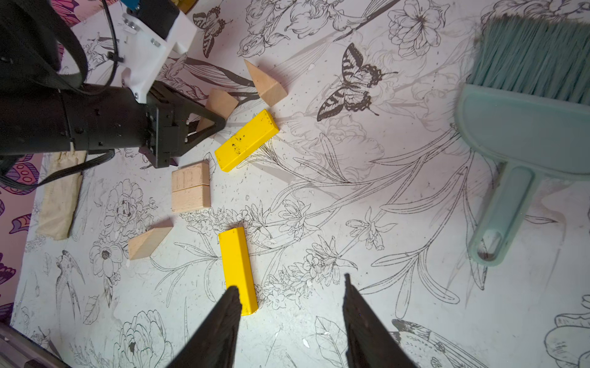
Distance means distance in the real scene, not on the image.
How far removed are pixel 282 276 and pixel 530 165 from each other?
24.0 cm

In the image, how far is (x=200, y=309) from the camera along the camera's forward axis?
0.903ft

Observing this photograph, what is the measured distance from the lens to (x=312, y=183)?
23.9 centimetres

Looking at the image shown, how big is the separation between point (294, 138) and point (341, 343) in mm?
211

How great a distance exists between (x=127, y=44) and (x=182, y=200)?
17.7 cm

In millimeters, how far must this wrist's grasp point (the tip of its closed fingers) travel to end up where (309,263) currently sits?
139

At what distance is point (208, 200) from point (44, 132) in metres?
0.162

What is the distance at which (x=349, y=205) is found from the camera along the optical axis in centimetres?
22.0

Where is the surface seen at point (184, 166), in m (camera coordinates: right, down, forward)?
(-0.165, -0.020, 0.323)

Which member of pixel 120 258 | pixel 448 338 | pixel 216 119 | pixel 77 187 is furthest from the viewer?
pixel 77 187

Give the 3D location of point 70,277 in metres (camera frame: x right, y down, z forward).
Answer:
(-0.427, 0.176, 0.402)

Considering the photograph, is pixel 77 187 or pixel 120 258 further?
pixel 77 187

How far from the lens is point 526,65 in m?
0.171

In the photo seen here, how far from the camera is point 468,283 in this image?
0.573 feet

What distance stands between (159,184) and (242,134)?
18.0 cm

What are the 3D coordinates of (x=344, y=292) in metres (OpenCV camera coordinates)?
(0.055, 0.106, 0.211)

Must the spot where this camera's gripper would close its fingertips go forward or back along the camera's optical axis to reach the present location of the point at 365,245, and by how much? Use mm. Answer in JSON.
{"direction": "forward", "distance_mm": 114}

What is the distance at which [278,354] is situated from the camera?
22.8 cm

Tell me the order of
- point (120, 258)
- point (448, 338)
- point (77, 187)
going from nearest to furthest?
point (448, 338) < point (120, 258) < point (77, 187)

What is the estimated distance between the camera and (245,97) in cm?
29.4

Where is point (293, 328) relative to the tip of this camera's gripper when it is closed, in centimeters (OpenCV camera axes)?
(0.2, 10.0, 13.1)

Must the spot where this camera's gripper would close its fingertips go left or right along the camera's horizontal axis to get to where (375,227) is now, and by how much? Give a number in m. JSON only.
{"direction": "right", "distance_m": 0.085}

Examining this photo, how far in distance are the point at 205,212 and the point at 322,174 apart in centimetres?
17.3

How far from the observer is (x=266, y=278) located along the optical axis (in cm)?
24.5

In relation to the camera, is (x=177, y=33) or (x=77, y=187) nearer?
(x=177, y=33)

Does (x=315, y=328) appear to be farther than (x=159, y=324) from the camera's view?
No

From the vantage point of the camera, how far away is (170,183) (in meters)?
0.329
